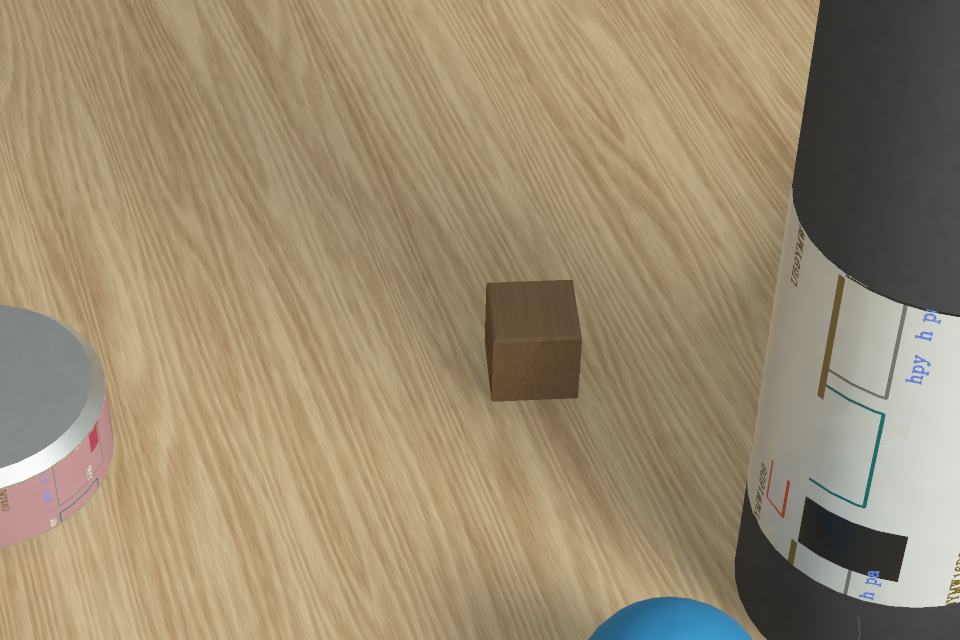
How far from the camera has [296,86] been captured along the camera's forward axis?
86.5cm

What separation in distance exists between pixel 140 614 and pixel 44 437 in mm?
63

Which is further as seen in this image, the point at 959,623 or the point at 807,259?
the point at 959,623

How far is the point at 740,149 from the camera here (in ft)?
2.759

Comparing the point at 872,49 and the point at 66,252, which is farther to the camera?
the point at 66,252

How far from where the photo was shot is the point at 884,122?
0.521 metres

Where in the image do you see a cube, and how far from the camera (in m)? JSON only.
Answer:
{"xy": [532, 340], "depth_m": 0.719}

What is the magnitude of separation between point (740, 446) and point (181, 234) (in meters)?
0.222

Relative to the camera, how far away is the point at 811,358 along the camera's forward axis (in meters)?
0.585

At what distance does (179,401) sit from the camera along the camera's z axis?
736mm

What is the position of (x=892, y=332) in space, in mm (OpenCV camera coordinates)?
(106, 3, 558)

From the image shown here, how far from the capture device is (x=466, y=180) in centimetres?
82.4

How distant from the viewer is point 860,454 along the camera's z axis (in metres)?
0.590

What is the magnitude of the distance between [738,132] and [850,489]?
27.6 cm

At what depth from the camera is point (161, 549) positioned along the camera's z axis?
0.688m

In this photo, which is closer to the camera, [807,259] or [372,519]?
[807,259]

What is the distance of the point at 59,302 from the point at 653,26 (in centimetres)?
28.1

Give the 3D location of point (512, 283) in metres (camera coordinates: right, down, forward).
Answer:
(0.011, -0.012, 0.738)
